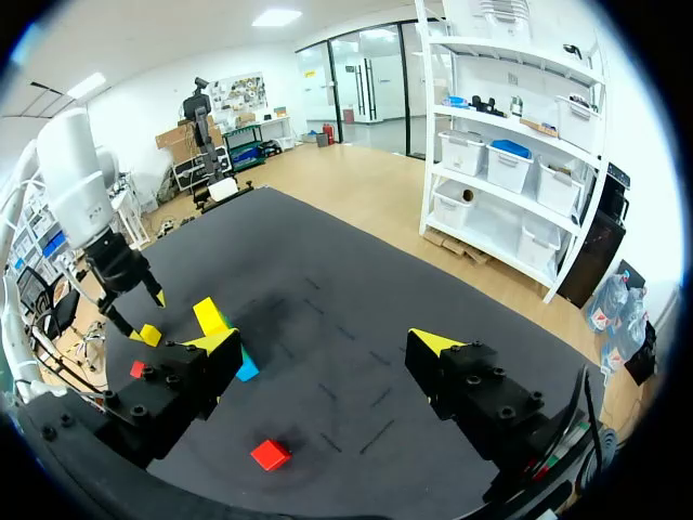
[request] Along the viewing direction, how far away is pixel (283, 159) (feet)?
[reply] approx. 11.8 feet
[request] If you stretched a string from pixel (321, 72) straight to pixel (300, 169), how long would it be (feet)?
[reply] approx. 7.0 feet
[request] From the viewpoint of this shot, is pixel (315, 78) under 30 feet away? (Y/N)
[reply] Y
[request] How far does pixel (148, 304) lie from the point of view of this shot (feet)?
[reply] approx. 1.3 feet
